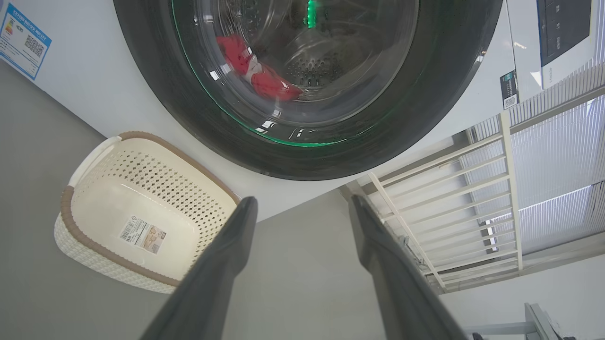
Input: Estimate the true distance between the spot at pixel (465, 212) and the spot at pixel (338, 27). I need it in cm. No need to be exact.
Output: 202 cm
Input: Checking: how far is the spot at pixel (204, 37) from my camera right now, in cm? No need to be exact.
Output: 34 cm
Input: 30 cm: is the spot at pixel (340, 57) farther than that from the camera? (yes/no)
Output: Yes
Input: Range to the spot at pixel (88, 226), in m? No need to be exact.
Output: 0.40 m
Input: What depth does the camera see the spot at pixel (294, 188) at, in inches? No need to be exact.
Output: 21 in
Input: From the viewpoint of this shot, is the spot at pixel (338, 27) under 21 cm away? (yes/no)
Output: No
